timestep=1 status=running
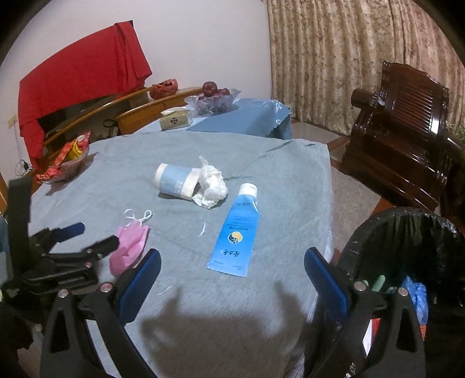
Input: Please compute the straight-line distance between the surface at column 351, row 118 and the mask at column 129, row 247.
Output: 217.6 centimeters.
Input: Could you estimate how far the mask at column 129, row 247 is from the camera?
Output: 20.3 centimeters.
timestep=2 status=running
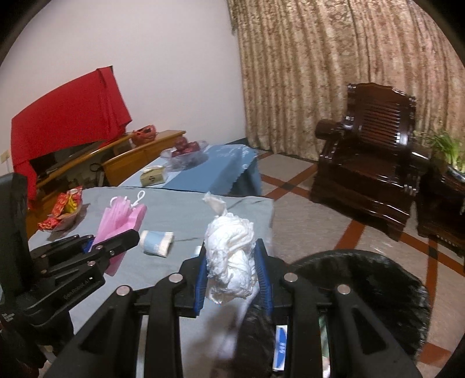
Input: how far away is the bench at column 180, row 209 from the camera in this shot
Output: 55.5 centimeters.
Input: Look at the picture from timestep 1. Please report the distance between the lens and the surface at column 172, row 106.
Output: 124.2 centimeters.
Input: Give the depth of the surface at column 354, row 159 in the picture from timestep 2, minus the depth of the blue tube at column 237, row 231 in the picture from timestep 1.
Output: 87.3 centimeters.
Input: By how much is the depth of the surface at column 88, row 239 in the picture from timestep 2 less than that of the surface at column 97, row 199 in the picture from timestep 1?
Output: 20.4 centimeters.
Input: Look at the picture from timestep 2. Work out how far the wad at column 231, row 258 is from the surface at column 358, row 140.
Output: 169.1 centimeters.
